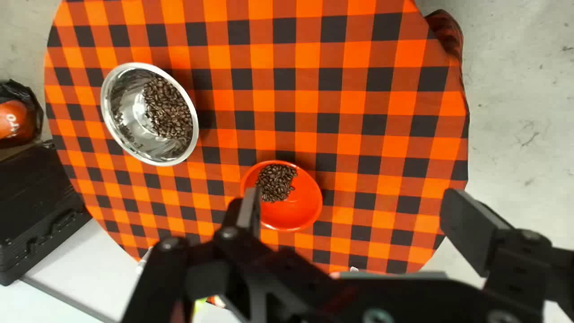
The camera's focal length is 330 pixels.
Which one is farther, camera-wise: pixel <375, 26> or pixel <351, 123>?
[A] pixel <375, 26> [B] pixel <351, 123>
[B] pixel <351, 123>
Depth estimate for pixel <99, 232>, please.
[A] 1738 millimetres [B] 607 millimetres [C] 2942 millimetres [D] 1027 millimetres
[A] 1738 millimetres
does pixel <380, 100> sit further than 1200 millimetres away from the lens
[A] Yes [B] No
[B] No
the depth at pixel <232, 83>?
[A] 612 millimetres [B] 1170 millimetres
[A] 612 millimetres
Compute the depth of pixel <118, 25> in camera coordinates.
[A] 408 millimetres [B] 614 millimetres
[B] 614 millimetres
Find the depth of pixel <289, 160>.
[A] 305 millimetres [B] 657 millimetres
[B] 657 millimetres
